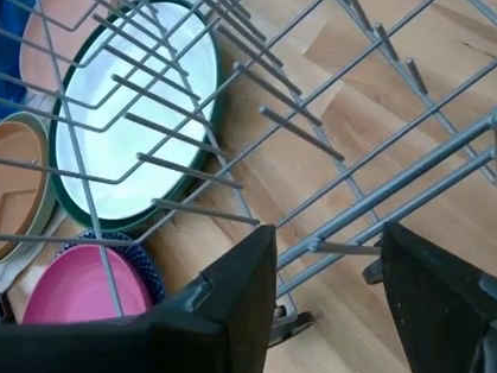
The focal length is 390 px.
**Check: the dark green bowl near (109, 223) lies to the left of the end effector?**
Yes

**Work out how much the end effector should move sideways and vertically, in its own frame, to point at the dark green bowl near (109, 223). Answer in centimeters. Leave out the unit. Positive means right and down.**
[-19.5, 12.5]

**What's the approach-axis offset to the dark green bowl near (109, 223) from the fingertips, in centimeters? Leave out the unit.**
24.1

